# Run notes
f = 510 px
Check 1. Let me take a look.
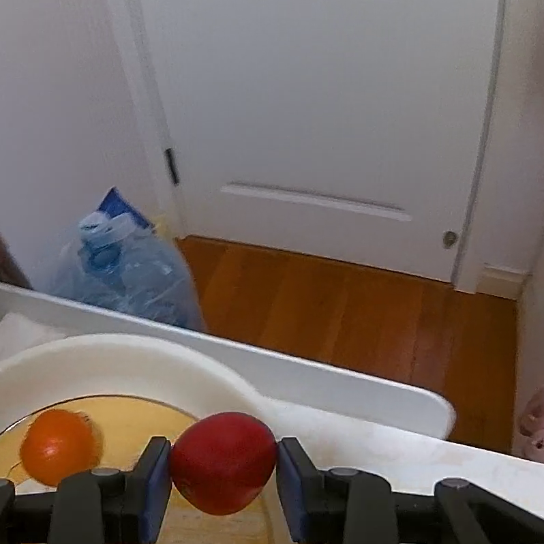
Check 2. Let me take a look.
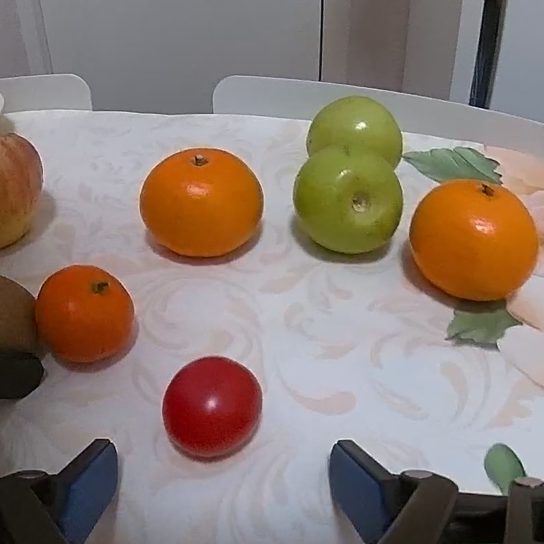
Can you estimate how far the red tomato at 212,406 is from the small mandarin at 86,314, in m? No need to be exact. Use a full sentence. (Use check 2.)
Taking depth into account, the small mandarin at 86,314 and the red tomato at 212,406 are 0.06 metres apart.
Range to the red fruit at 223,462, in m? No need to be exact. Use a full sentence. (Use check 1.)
The estimated depth of the red fruit at 223,462 from the camera is 0.13 metres.
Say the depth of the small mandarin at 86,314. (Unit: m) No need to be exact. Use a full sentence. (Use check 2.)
From where the picture was taken, the small mandarin at 86,314 is about 0.18 metres away.
